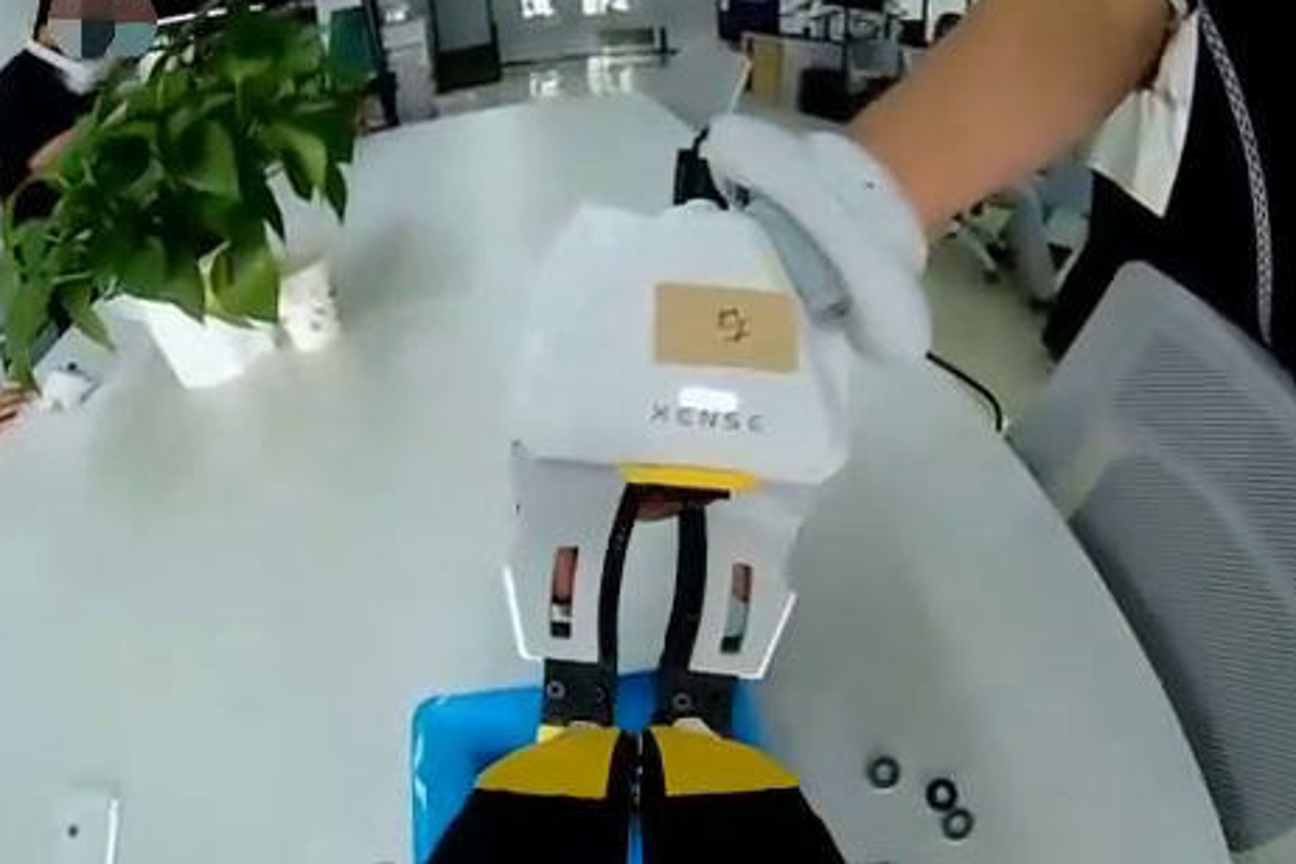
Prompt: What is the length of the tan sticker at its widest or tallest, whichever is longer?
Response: about 2.6 centimeters

